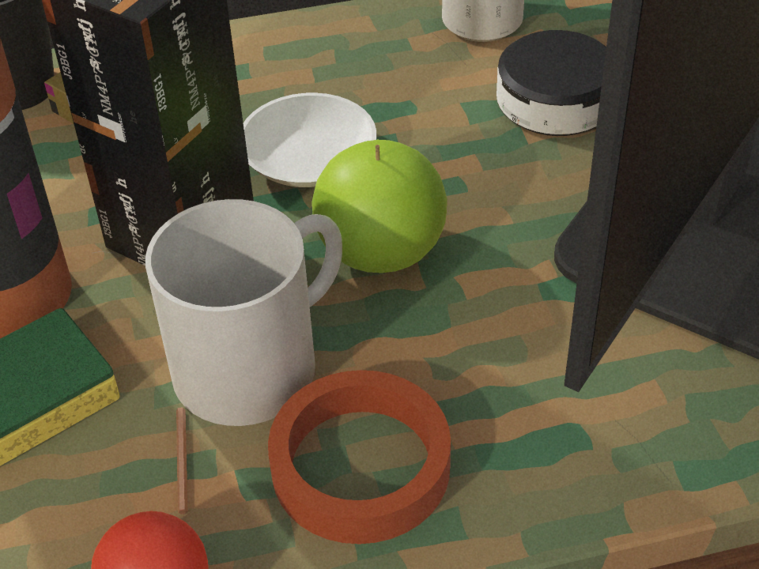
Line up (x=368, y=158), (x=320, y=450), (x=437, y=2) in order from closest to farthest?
(x=320, y=450) → (x=368, y=158) → (x=437, y=2)

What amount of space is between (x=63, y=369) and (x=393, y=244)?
0.666 feet

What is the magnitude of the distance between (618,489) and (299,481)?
172 millimetres

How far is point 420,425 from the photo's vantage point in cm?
69.7

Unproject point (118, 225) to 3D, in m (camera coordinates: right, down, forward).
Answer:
(-0.164, -0.037, 0.790)

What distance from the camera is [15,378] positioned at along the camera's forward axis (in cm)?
70.8

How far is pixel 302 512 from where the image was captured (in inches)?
25.82

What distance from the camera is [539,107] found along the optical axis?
0.863m

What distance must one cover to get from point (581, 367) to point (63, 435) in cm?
30.0

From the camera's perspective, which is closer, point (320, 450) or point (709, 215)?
point (320, 450)

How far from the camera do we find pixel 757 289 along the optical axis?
76.3 cm

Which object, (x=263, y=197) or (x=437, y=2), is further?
(x=437, y=2)

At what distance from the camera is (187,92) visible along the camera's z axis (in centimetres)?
70.5

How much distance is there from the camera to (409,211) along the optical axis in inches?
29.27

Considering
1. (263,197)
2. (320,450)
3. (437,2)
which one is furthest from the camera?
(437,2)

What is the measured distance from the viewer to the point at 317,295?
748 mm

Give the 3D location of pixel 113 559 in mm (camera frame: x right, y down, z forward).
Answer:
(-126, 130, 596)

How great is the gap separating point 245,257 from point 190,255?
3.3cm

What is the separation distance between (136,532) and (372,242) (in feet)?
0.763

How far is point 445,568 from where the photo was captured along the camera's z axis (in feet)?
2.126

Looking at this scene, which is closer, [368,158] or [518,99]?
[368,158]

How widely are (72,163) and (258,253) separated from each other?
21.7 cm

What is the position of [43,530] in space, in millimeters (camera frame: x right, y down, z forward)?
(-178, 131, 670)
